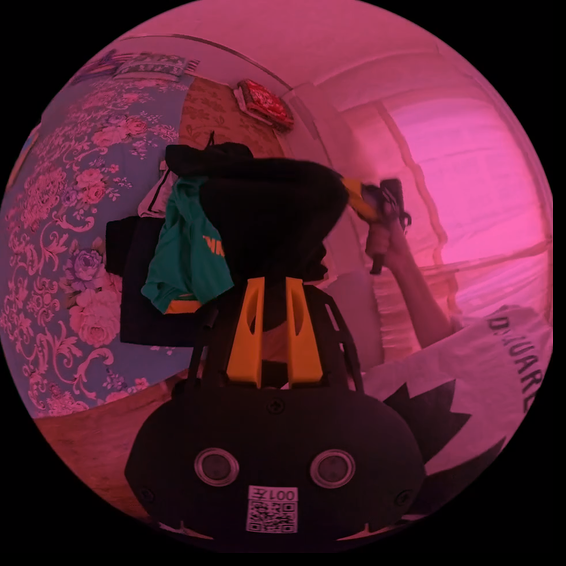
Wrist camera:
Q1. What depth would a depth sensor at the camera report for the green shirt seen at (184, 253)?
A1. 345 mm

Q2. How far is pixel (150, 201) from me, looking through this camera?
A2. 322 mm

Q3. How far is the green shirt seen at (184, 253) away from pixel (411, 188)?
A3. 1228 mm

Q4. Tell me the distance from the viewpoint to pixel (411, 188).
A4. 711 mm

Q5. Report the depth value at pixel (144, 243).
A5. 297 mm

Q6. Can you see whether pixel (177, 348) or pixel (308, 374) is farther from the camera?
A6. pixel (177, 348)

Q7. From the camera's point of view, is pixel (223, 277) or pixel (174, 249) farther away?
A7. pixel (223, 277)

